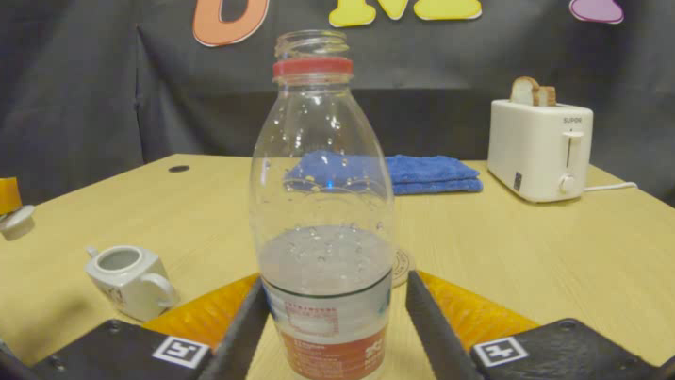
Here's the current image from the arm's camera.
| closest to lens, the wooden table at pixel (585, 268) or the white teapot at pixel (128, 277) | the white teapot |
| camera depth of the spot at pixel (348, 156) | 10.6 centimetres |
| the wooden table at pixel (585, 268) to the white teapot at pixel (128, 277) dist | 40.0 centimetres |
| farthest of the spot at pixel (490, 190) and the spot at pixel (473, 105) | the spot at pixel (473, 105) |
| the spot at pixel (353, 252) ↔ the spot at pixel (505, 124) distance | 47.4 centimetres |
| estimated depth of the spot at pixel (353, 252) | 10.9 centimetres |
| the spot at pixel (262, 25) camera depth | 66.8 centimetres |
